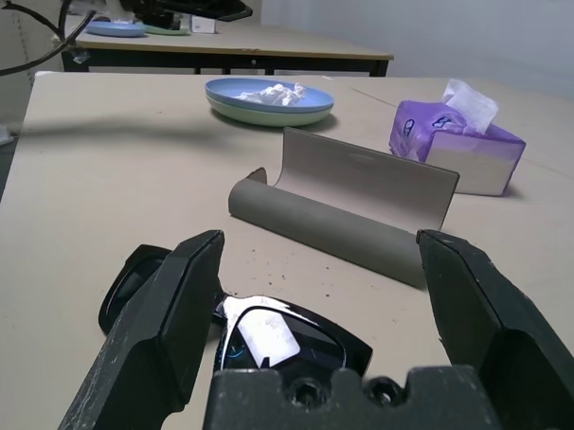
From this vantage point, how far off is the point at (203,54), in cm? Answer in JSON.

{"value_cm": 120}

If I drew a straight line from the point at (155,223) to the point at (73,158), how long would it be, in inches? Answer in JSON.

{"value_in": 6}

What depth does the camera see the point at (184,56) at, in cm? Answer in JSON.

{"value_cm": 119}

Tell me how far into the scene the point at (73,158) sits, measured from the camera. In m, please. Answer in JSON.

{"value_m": 0.34}

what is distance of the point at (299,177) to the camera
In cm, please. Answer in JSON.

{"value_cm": 35}

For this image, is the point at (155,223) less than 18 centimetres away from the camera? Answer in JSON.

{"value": false}

